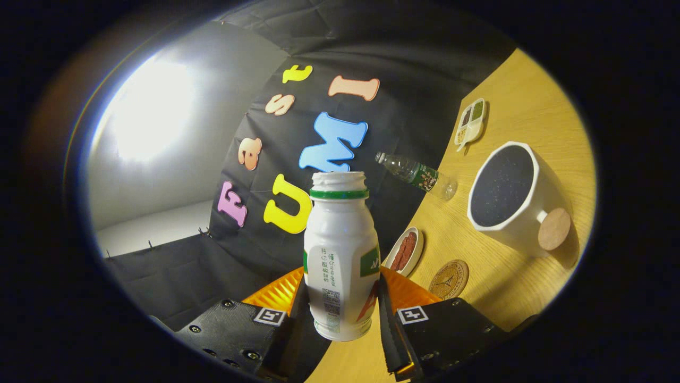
Comparing the divided snack tray seen at (470, 123) with the white juice bottle seen at (341, 255), the object at greater depth is the divided snack tray.
Measured from the camera, the spot at pixel (319, 204) is 9.9 cm away.
Between the spot at pixel (294, 235) and the round brown coaster seen at (449, 279), the lens is nearest to the round brown coaster seen at (449, 279).
The spot at pixel (221, 285) lies at roughly 69.3 cm from the camera.
Measured point to point, the divided snack tray seen at (470, 123) and the white juice bottle seen at (341, 255) are 52.1 cm apart.
The distance of the round brown coaster seen at (449, 279) from the spot at pixel (319, 204) is about 24.1 cm.
The distance from the spot at pixel (393, 144) to the spot at pixel (407, 103) is 26.9 cm.
